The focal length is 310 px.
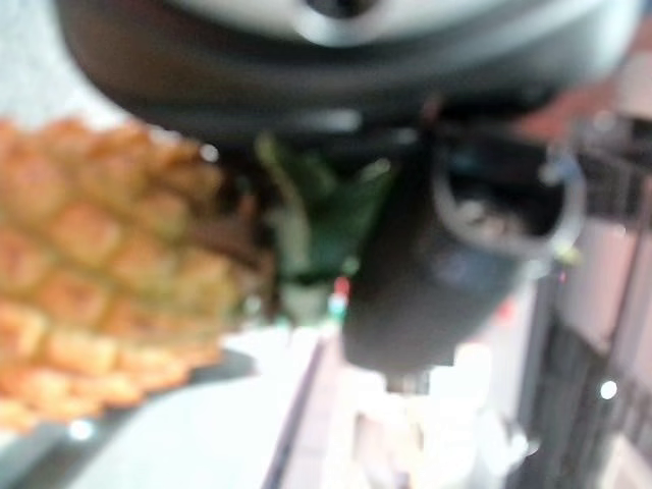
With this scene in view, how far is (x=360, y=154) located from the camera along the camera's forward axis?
0.217 ft

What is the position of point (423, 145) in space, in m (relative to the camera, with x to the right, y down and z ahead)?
(0.015, -0.020, 0.055)

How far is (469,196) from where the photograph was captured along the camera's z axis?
0.183ft

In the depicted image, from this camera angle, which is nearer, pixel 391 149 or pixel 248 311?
pixel 391 149

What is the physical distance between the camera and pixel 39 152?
0.264ft

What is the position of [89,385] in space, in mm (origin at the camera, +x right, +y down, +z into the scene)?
(-73, 38, 90)

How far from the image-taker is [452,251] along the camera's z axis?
0.051m

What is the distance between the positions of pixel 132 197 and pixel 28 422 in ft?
0.245

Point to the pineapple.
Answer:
(91, 275)

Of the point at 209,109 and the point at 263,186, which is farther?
the point at 263,186

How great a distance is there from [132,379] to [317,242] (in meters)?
0.072

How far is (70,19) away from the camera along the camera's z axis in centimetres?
4.4

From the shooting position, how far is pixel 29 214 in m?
0.075

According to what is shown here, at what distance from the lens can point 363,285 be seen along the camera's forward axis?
73 mm

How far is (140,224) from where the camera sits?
0.274ft

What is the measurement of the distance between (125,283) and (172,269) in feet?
0.039

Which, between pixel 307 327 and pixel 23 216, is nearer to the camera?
pixel 23 216

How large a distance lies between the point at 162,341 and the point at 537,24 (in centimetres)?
10.8
